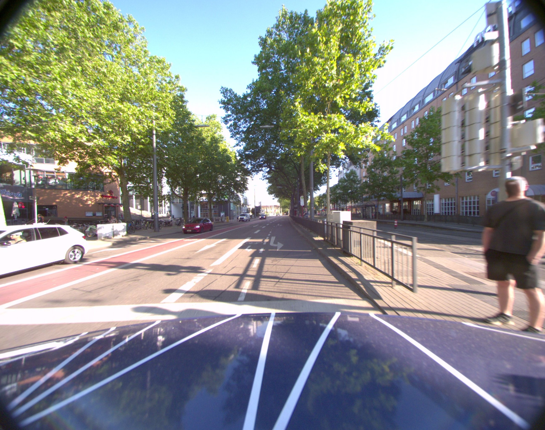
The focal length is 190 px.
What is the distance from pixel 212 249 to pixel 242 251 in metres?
1.78

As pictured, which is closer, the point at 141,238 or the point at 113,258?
the point at 113,258

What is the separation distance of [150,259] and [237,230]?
39.7ft

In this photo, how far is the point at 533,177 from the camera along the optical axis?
22003 mm

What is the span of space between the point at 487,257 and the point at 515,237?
0.38m

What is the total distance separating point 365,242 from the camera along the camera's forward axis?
4.60 m

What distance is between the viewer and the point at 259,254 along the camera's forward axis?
7.87 metres

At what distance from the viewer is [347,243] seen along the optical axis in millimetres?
6239

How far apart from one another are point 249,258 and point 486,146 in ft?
21.9

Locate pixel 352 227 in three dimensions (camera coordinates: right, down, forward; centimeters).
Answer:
(236, 31, 573)

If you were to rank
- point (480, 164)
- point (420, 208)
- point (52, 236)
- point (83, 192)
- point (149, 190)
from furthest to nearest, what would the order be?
point (420, 208), point (83, 192), point (149, 190), point (52, 236), point (480, 164)

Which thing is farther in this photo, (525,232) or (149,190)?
(149,190)

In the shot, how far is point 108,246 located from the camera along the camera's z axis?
36.5 feet

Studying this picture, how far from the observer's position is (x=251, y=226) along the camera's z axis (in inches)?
1027

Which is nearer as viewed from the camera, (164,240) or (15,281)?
(15,281)

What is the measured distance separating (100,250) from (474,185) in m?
44.1

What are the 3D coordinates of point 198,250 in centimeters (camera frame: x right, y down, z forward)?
(-365, 164, 932)

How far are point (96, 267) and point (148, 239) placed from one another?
27.6 ft

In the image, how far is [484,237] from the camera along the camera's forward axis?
2454 millimetres

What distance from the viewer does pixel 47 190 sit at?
32897 millimetres

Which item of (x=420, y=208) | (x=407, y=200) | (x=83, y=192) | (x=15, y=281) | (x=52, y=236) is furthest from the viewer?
(x=407, y=200)

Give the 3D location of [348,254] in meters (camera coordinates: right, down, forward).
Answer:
(2.37, 1.19, 6.01)

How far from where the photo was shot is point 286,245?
9690 mm
